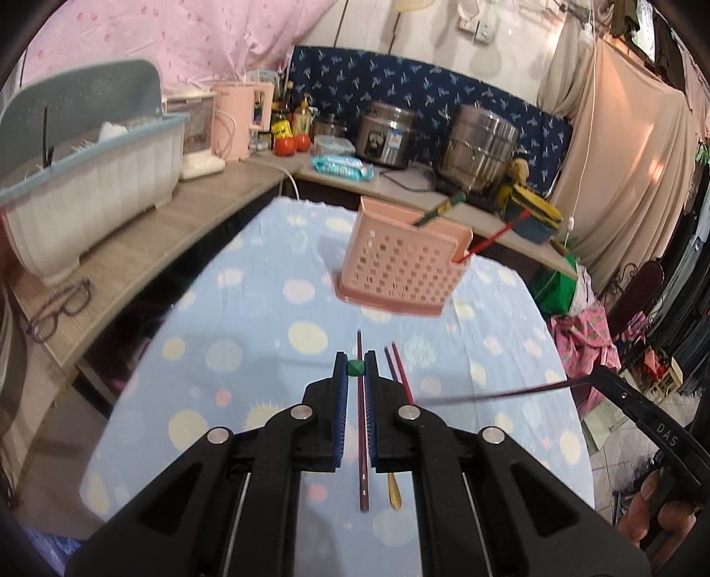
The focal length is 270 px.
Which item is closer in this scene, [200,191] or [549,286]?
[200,191]

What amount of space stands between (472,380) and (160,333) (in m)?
0.439

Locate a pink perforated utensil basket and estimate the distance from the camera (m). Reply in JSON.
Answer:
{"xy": [400, 271], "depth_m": 0.388}

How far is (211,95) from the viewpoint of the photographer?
479 millimetres

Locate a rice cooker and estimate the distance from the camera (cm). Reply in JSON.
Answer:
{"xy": [386, 133], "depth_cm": 91.8}

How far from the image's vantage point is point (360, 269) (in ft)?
1.273

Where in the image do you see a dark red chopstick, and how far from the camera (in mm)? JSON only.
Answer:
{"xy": [502, 393], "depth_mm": 348}

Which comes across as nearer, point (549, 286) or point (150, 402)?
point (150, 402)

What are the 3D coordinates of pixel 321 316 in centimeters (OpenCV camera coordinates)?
(-4.8, 4.1, 38.4)

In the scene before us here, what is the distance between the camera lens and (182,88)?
52.3 cm

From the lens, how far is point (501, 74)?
910 millimetres

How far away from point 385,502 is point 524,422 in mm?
243

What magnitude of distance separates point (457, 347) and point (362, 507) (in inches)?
10.95

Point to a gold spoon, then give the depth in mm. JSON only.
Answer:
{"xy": [394, 491], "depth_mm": 223}

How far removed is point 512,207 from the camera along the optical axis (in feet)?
2.819

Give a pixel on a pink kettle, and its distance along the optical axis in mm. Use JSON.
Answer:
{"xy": [242, 120], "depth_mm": 626}

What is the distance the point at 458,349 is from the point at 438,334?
0.040 metres

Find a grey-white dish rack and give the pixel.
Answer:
(89, 187)

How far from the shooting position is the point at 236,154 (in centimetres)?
68.7

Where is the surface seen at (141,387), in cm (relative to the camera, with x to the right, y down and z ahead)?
(-24.8, 11.5, 22.7)

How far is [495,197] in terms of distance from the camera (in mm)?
1068

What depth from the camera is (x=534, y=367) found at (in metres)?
0.404

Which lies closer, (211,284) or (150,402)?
(150,402)
